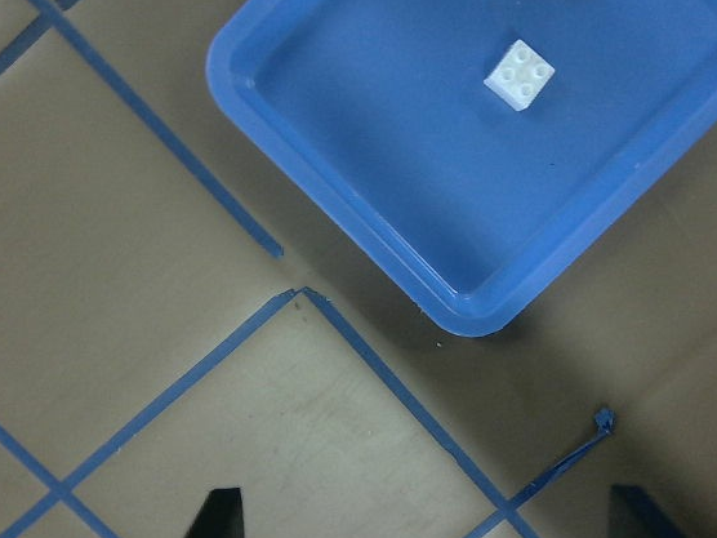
I'm trying to tell which is farther from the camera, pixel (658, 528) or pixel (406, 182).
Pixel (406, 182)

How far back from the lens is pixel (117, 481)? In meters, please.
0.466 meters

Depth to pixel (9, 337), please. In meters, please.
0.450 meters

Give me the depth of pixel (293, 80). In meters, please.
0.418 meters

